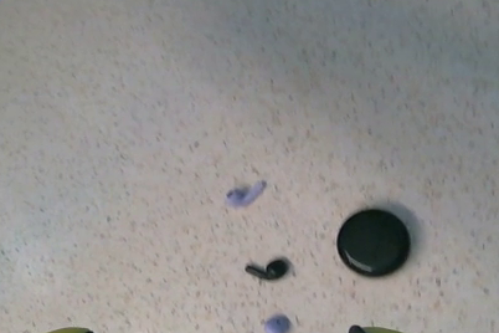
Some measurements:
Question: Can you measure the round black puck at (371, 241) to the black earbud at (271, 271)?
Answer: 7.7 cm

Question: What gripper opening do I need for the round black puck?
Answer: 4.7 cm

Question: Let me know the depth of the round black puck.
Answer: 33.1 cm

